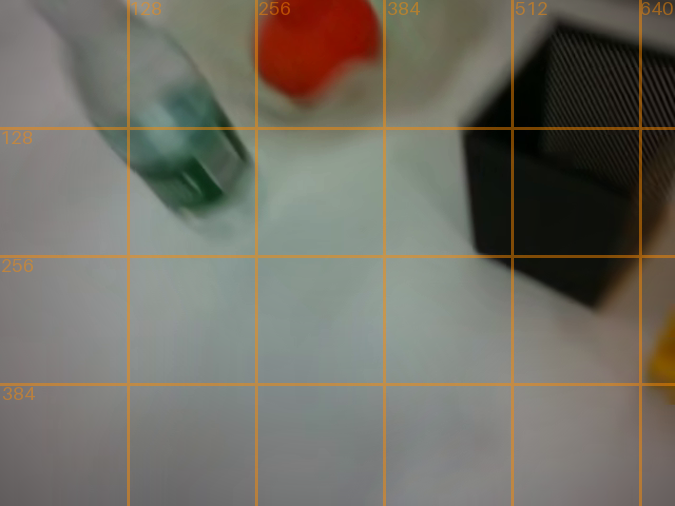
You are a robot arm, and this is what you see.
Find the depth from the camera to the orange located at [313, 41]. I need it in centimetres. 37.4
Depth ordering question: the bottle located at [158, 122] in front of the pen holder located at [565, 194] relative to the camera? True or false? False
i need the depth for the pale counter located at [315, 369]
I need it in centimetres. 33.4
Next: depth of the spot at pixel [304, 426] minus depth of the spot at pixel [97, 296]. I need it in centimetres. -7.1
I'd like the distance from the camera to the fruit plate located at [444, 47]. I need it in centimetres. 42.2
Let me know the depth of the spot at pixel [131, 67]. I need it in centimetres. 29.5
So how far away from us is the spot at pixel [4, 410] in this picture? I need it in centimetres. 36.7
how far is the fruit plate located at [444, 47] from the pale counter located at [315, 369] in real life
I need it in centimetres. 23.0
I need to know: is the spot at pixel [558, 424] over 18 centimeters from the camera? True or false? True
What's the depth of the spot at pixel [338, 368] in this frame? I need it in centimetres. 33.2
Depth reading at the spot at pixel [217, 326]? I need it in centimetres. 36.1
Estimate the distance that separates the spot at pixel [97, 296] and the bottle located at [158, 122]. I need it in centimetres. 13.4
